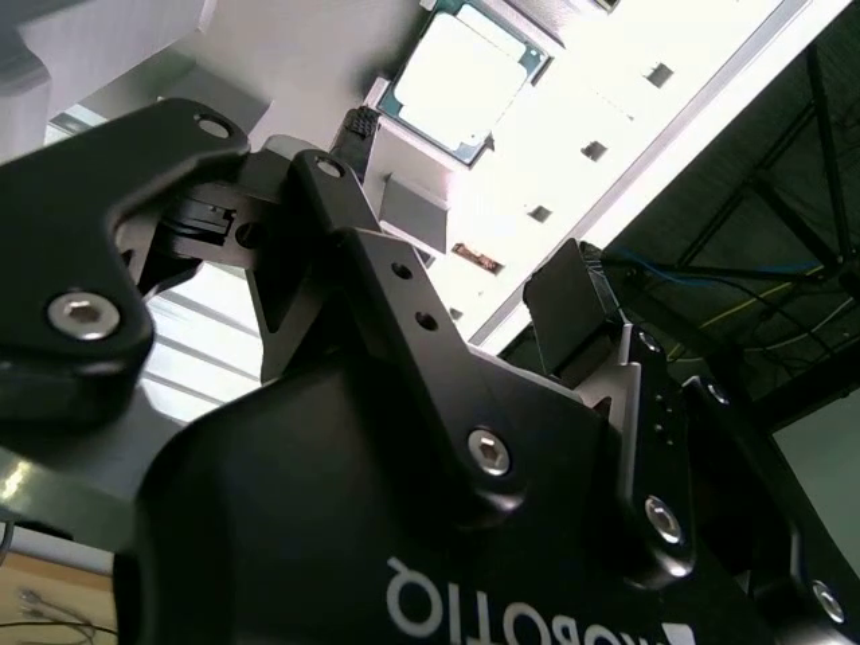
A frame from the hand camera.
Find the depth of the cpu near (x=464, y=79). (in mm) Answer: 211 millimetres
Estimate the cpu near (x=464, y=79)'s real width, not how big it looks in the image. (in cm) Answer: 4.3 centimetres
